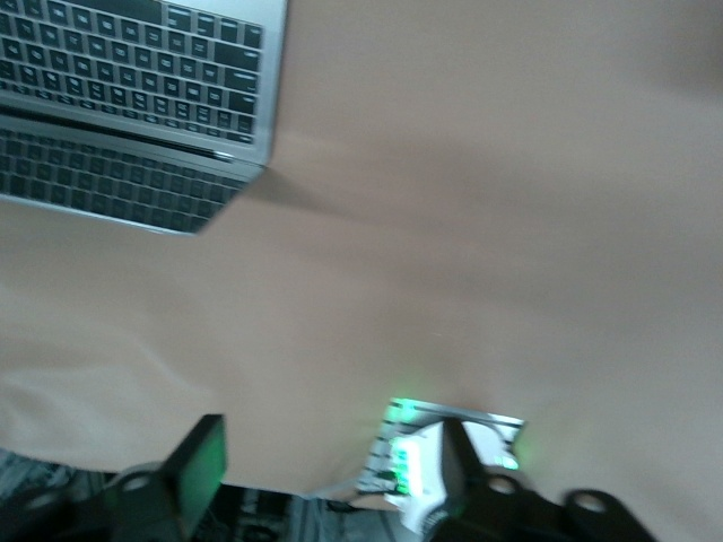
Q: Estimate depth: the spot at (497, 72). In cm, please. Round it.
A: 39 cm.
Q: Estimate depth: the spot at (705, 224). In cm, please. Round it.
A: 46 cm.
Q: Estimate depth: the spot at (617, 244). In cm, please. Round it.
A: 47 cm.
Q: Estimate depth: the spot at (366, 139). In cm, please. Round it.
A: 42 cm.
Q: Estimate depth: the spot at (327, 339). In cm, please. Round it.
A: 55 cm.
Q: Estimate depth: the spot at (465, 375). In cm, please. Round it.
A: 58 cm.
